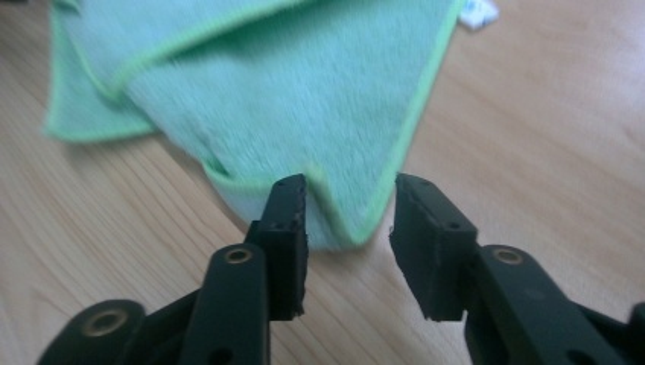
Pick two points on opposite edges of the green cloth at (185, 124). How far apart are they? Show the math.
Real size ≈ 19.5 cm
Edges: (46, 124), (416, 124)
Size in pixels = 416 - 46 = 370 px
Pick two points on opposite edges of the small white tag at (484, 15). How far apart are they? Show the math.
Real size ≈ 2.1 cm
Edges: (460, 15), (498, 15)
Size in pixels = 498 - 460 = 38 px
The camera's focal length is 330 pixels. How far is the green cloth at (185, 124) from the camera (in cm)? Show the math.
Distance = focal length * real size / size in pixels = 330 * 19.5 / 370 = 17.4 cm
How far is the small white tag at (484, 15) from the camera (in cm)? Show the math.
Distance = focal length * real size / size in pixels = 330 * 2.1 / 38 = 18.2 cm
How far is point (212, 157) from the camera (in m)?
0.162
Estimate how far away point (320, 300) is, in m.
0.135
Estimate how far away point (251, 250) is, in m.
0.072
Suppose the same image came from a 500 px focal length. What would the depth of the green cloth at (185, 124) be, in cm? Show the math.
Distance = focal length * real size / size in pixels = 500 * 19.5 / 370 = 26.4 cm
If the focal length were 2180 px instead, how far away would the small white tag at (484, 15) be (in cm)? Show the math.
Distance = focal length * real size / size in pixels = 2180 * 2.1 / 38 = 120.5 cm
